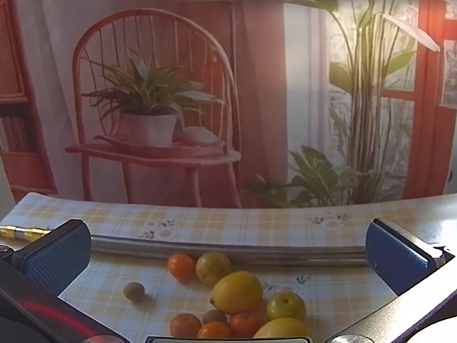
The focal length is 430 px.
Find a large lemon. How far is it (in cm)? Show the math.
Position in the image: (237, 292)
Endpoints: (210, 300), (261, 285)
Span in pixels = sqrt((261 - 210)^2 + (300 - 285)^2) = 53 px
Physical span ≈ 6.3 cm
Distance = focal length * physical span / span in pixels = 430 * 6.3 / 53 = 51.1 cm
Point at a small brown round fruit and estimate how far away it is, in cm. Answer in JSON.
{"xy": [184, 326], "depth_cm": 44.7}
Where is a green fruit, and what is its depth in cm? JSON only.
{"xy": [287, 303], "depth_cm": 45.5}
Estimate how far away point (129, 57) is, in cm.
95.1
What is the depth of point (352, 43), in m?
0.841
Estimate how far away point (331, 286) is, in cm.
52.3
